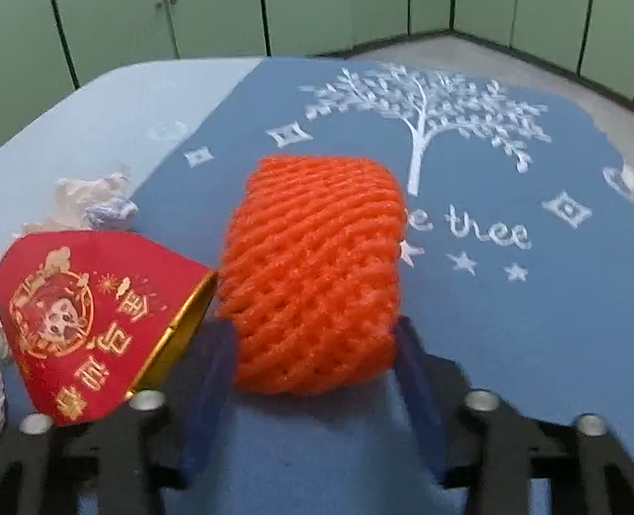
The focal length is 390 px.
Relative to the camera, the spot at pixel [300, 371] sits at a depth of 11.0 cm.
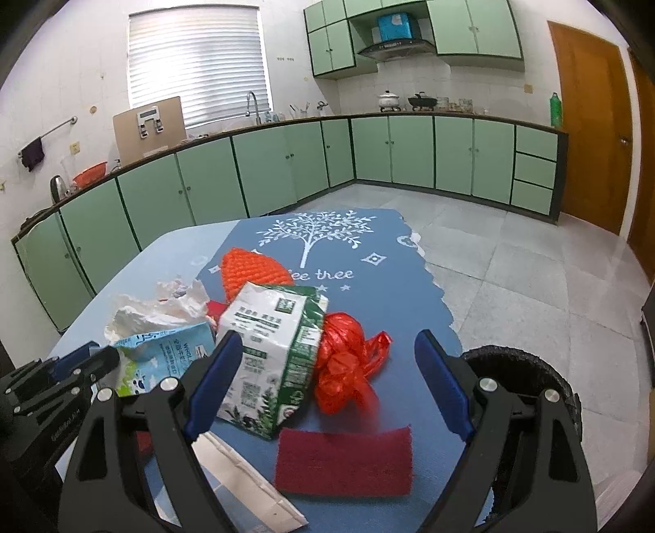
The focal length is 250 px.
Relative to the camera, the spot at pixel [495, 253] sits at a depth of 117.9 cm.
